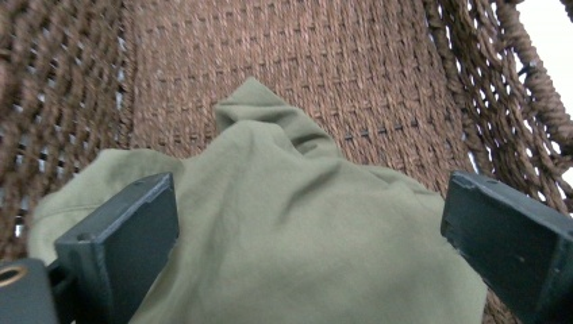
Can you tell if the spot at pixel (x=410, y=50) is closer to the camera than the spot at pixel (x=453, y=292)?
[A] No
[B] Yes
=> [A] No
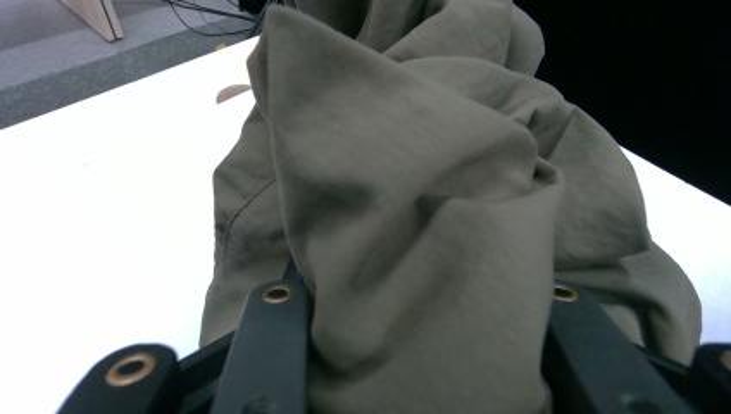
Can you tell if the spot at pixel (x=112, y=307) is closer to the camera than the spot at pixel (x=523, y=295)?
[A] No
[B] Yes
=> [A] No
